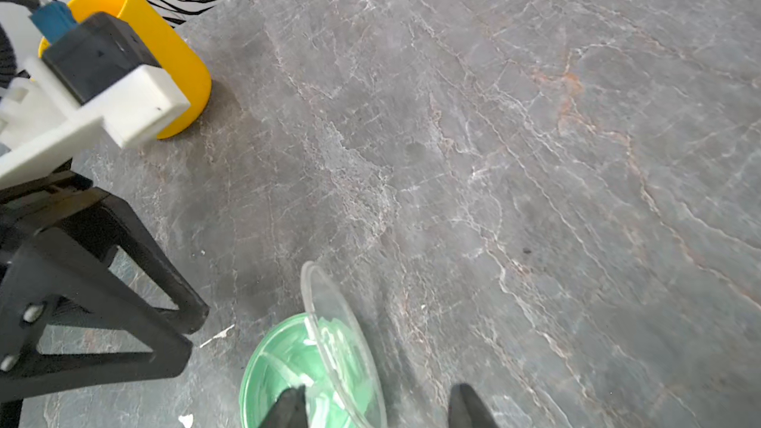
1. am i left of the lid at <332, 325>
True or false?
false
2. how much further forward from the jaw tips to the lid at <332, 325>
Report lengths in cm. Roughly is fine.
roughly 9cm
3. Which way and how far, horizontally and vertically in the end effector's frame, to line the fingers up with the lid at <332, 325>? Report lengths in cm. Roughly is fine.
2cm to the left / 7cm down
